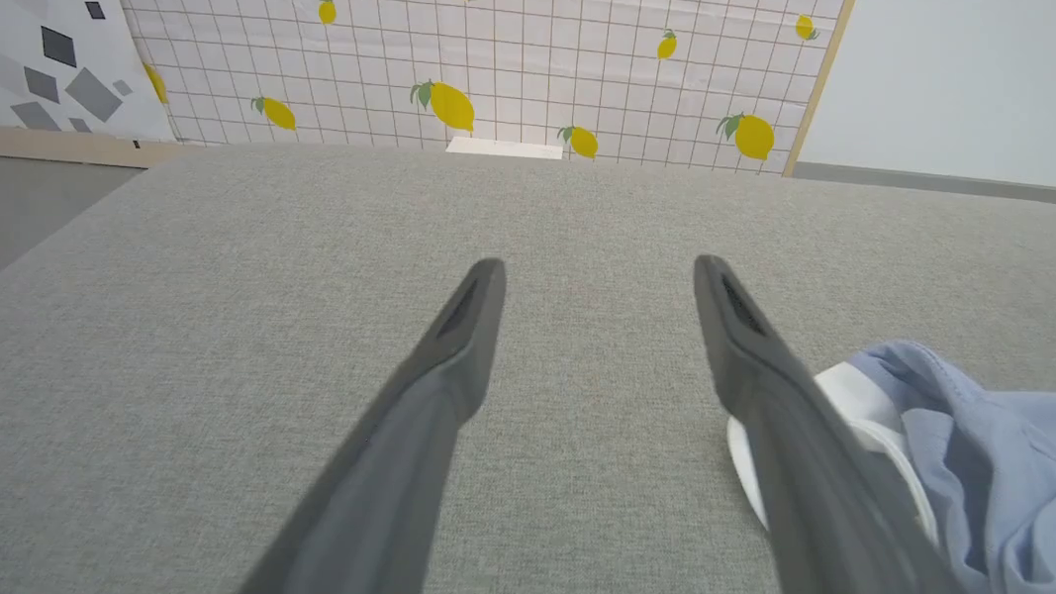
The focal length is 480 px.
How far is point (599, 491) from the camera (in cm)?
19.8
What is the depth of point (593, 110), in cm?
91.8
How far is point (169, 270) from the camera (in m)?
0.28
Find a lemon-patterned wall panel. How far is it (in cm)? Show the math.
Location: (496, 27)
Opposite edges: (133, 36), (832, 36)
Size in the image = 832 - 133 = 699 px
Physical size ~ 125.5 cm
Distance = focal length * physical size / size in the image = 480 * 125.5 / 699 = 86.2 cm
